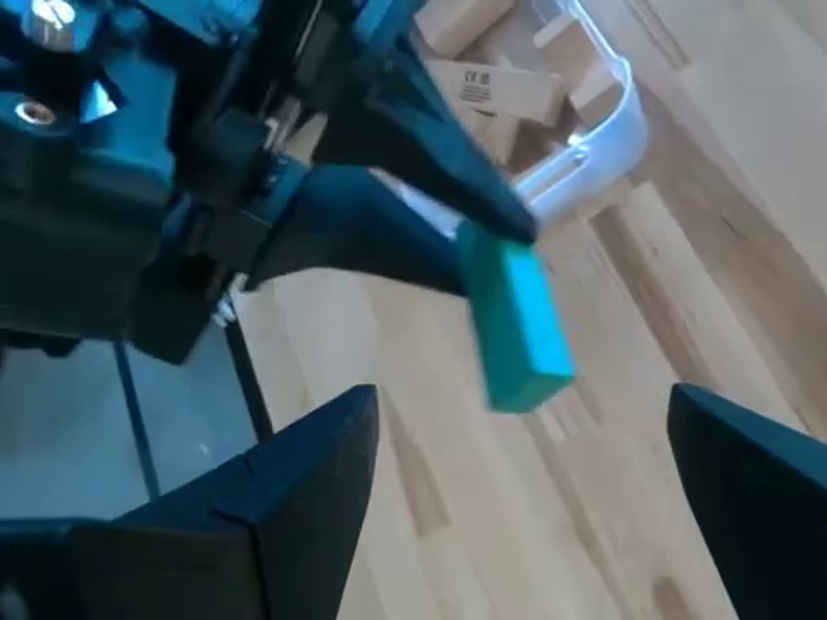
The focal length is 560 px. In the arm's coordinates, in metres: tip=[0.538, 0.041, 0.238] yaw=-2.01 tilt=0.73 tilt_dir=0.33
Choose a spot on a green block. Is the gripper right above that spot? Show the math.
Green block: pixel (528, 364)
Where the gripper would land: (721, 394)
Gap right in the picture ≈ -0.019 m
Gap up in the picture ≈ 0.010 m
Picture right, in the arm's axes = (cos(yaw), sin(yaw)) = (cos(-2.01), sin(-2.01)) = (-0.425, -0.905)
Picture up, in the arm's axes = (-sin(yaw), cos(yaw)) = (0.905, -0.425)
Move = gap right × picture right + gap up × picture up = -0.019 × (-0.425, -0.905) + 0.010 × (0.905, -0.425) = (0.017, 0.013) m
New position = tip + move = (0.538, 0.041) + (0.017, 0.013) = (0.555, 0.054) m
Distance to move = √(0.017² + 0.013²) = 0.021 m
Lined up (within 0.02 m)? 0.021 ≥ 0.02, so no
